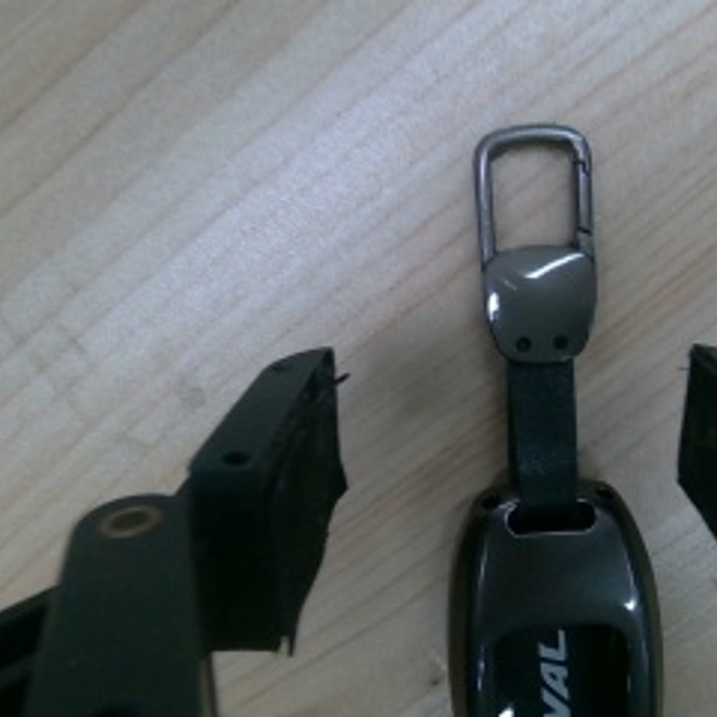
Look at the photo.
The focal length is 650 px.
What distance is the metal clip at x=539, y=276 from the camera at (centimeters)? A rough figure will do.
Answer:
roughly 12 centimeters
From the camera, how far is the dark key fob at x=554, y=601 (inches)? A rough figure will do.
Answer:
roughly 4 inches
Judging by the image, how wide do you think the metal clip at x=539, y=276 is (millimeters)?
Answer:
roughly 21 millimeters
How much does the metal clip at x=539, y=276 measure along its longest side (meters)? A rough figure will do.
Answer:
roughly 0.04 meters
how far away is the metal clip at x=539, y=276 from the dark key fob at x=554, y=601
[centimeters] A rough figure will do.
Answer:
roughly 6 centimeters
